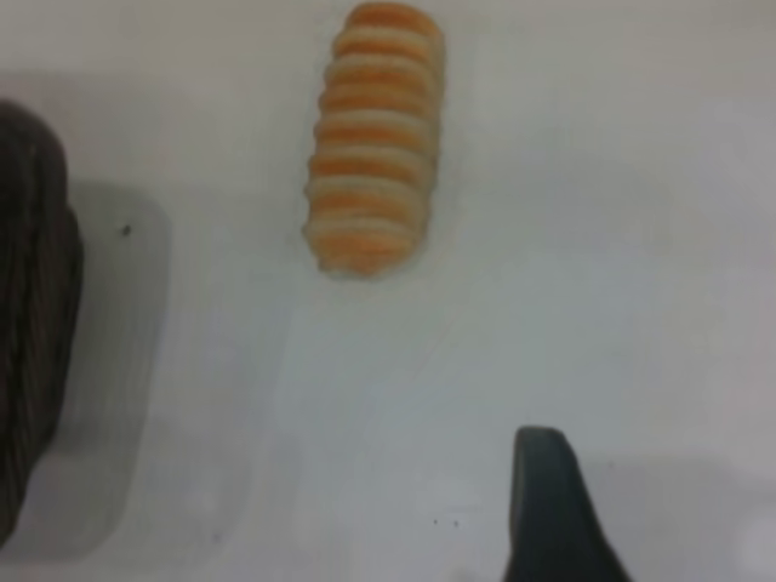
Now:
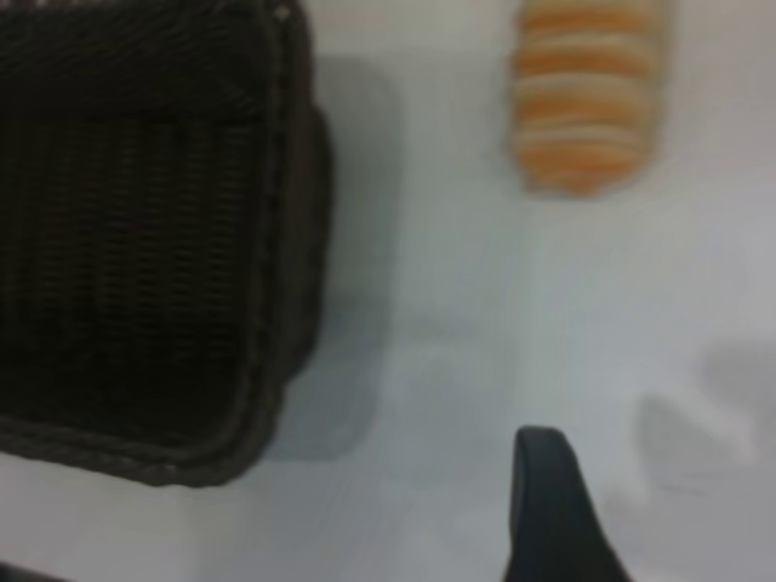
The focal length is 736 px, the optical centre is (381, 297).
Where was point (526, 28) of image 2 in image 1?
[322, 138]
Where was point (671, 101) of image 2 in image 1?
[437, 204]
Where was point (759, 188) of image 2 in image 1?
[503, 274]
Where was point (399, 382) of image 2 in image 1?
[206, 444]
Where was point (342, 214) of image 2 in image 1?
[156, 289]
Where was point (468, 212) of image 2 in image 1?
[273, 289]
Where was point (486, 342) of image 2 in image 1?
[288, 404]
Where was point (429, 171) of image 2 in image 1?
[239, 253]
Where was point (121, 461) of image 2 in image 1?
out of view
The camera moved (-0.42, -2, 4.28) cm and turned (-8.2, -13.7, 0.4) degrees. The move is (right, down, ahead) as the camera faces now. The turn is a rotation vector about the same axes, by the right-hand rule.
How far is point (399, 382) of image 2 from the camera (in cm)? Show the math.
In image 1: (206, 444)
Lens distortion: small
With the camera's turn undone = (206, 444) rotated by (8.2, 13.7, -0.4) degrees = (388, 334)
Disparity in y = 334 - 382 = -48 px
Pixels from centre = 334 - 297 = 37 px
Depth = (focal length · move down - pixels from centre · move ahead) / disparity = (736 · (-2) - 37 · 4.28) / (-48) = (-1472 - 158.36) / (-48) = -1630.36 / (-48) = 34.0 cm
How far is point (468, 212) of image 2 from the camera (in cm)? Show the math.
In image 1: (273, 289)
Lens distortion: small
With the camera's turn undone = (273, 289) rotated by (8.2, 13.7, -0.4) degrees = (450, 183)
Disparity in y = 183 - 212 = -29 px
Pixels from centre = 183 - 297 = -114 px
Depth = (focal length · move down - pixels from centre · move ahead) / disparity = (736 · (-2) - (-114) · 4.28) / (-29) = (-1472 - (-487.92)) / (-29) = -984.08 / (-29) = 33.9 cm
